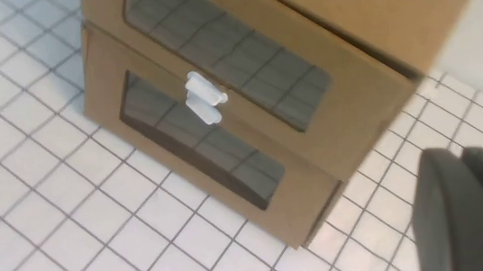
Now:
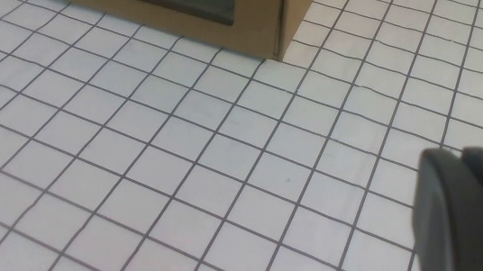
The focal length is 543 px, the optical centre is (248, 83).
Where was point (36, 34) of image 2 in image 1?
[63, 165]
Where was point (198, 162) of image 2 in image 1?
out of view
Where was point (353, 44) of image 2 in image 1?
[383, 237]
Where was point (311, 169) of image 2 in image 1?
out of view
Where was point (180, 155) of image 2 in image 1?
out of view
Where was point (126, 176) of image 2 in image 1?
out of view
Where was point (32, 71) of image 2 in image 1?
[54, 219]
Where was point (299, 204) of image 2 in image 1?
out of view
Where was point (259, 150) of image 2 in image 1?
out of view
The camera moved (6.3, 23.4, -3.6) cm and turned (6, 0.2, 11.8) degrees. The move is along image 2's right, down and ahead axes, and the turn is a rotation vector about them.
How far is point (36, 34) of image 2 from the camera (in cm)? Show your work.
Same point in image 1: (63, 165)
Lens distortion: small
Without the rotation = (63, 165) rotated by (-6, -0.2, -11.8) degrees = (83, 262)
Disparity in y = 262 - 34 = 228 px
Pixels from centre = 262 - 83 = 179 px
Depth = (focal length * move down - pixels from centre * move ahead) / disparity = (543 * 23.4 - 179 * (-3.6)) / 228 = (12706.2 - (-644.4)) / 228 = 13350.6 / 228 = 58.6 cm
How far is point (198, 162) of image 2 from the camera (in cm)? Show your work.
Same point in image 1: out of view, so can't triangulate
Depth: about 47.6 cm
